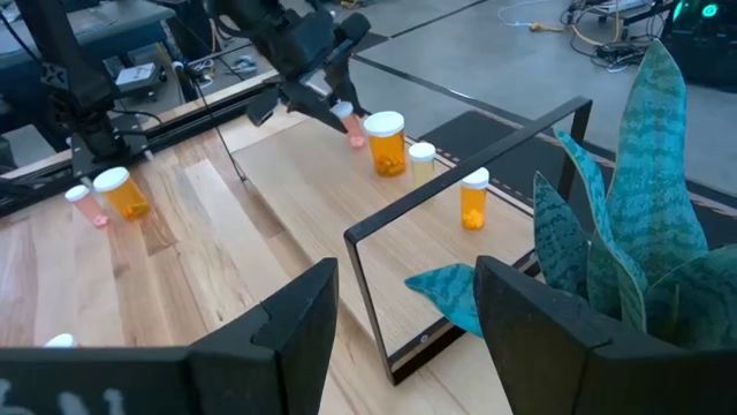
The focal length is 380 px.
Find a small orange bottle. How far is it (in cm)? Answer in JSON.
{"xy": [113, 183], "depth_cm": 50.4}
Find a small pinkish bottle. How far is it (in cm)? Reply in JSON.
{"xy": [77, 195], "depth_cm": 50.7}
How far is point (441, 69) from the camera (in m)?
2.896
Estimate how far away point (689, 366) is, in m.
0.041
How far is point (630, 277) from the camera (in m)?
0.146
